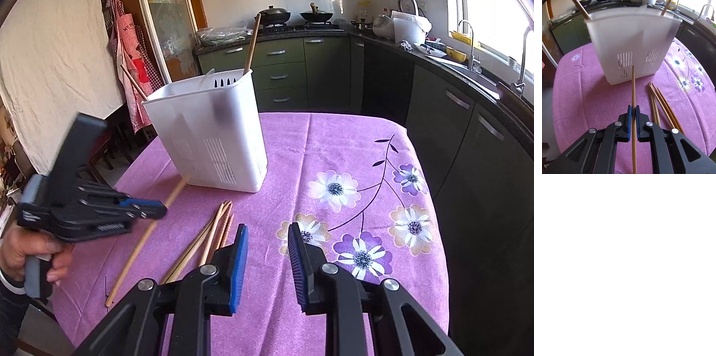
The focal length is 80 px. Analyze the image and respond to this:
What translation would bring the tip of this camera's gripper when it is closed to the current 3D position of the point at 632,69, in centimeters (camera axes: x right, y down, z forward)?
(0.1, -6.8, 2.3)

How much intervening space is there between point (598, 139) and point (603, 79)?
16.7 cm

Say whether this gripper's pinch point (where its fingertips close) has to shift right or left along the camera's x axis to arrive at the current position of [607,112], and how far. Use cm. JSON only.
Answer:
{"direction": "left", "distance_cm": 5.3}

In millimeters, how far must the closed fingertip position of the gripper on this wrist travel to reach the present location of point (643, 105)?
56

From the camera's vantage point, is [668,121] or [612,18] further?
[668,121]

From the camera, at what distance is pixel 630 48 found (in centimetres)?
11.2

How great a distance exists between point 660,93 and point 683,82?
93 mm

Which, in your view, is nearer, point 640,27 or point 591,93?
point 640,27

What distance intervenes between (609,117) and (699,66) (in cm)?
38.6

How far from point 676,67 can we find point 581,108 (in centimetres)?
30.3

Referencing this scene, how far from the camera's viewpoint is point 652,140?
5.9cm

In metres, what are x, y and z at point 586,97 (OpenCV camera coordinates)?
(-0.107, 0.026, 0.186)

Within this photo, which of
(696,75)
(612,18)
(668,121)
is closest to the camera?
(612,18)

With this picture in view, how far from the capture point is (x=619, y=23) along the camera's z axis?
0.236ft

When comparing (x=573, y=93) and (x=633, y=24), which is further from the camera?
(x=573, y=93)

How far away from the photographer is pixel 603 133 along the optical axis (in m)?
0.071

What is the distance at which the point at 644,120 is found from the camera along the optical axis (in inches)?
3.44

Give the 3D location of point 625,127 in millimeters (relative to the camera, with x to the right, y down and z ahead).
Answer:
(-4, 42, 79)

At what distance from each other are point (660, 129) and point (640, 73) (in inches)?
5.55

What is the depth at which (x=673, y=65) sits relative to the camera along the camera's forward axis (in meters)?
0.237

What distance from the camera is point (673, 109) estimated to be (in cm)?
17.4

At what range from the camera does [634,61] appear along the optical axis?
0.477 ft

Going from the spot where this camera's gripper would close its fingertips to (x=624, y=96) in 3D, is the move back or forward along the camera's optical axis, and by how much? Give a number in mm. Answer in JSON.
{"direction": "forward", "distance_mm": 58}

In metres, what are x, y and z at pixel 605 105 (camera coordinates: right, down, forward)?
(-0.054, 0.041, 0.179)

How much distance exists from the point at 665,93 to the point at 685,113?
81mm

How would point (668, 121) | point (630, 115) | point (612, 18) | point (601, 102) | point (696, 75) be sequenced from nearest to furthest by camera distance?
1. point (612, 18)
2. point (630, 115)
3. point (668, 121)
4. point (601, 102)
5. point (696, 75)

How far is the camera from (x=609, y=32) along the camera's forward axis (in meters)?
0.079
